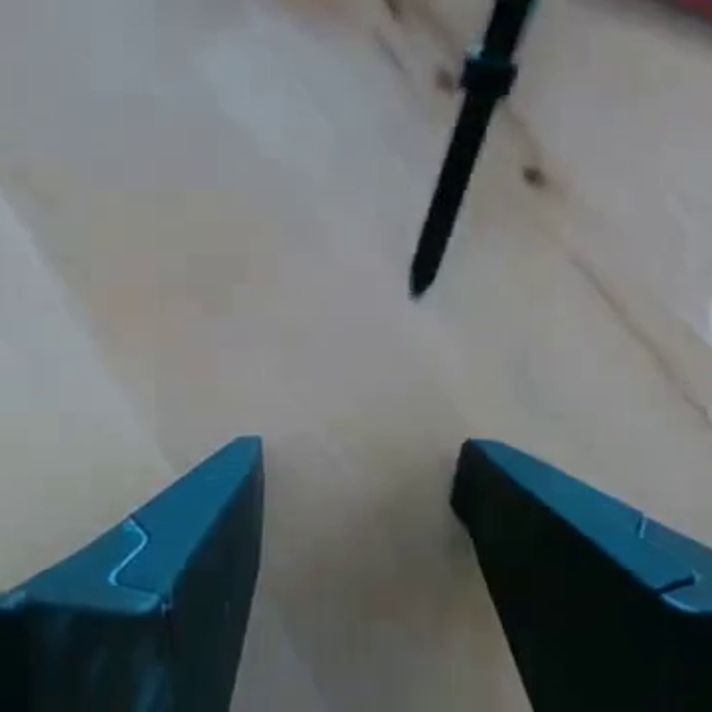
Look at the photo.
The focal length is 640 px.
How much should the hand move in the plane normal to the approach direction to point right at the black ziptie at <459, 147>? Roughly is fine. right: 2 cm / up: 5 cm
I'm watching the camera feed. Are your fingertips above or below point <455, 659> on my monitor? above
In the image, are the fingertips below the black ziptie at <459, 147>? yes
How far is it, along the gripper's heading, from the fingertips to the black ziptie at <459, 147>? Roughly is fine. 4 cm
